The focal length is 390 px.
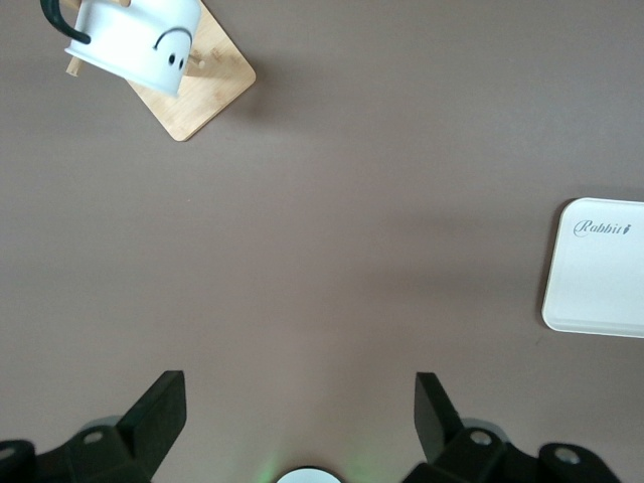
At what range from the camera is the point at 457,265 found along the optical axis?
63.4 centimetres

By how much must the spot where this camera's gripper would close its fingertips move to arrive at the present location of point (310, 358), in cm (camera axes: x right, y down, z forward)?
(-1.5, 13.3, 50.8)

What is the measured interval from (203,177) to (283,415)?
0.434 meters

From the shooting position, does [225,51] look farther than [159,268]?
No

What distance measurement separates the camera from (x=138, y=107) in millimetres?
598

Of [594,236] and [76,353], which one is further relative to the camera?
[76,353]

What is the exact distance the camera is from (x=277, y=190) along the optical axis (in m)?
0.618

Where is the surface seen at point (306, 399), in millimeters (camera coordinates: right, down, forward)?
(-33, 273, 688)

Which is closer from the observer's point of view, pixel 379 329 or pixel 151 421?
pixel 151 421

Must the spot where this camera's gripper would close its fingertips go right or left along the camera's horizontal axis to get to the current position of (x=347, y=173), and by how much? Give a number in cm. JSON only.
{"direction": "right", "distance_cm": 4.5}

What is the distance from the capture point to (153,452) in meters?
0.124

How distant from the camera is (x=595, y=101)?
58.0 centimetres

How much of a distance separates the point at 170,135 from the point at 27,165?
9.49 inches

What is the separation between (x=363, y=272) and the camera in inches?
25.21

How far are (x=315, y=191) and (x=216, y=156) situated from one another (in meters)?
0.164

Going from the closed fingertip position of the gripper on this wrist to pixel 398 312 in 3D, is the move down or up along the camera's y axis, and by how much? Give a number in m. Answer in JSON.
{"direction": "down", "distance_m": 0.049}

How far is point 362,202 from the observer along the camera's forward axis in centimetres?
61.8

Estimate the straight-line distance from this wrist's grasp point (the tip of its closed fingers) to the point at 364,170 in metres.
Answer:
0.484

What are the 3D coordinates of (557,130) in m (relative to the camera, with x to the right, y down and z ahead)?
(0.355, -0.176, 0.589)

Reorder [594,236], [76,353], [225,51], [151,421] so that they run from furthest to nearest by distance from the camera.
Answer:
[76,353] > [594,236] > [225,51] > [151,421]

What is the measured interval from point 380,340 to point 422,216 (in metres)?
0.220

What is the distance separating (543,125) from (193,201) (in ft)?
1.825

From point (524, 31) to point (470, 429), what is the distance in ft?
2.074

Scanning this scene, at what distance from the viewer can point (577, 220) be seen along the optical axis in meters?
0.609

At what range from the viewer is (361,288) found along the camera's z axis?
64.6 centimetres

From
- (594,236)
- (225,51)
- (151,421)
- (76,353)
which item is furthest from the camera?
(76,353)

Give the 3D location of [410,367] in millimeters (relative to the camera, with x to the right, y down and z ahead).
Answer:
(146, 210, 671)
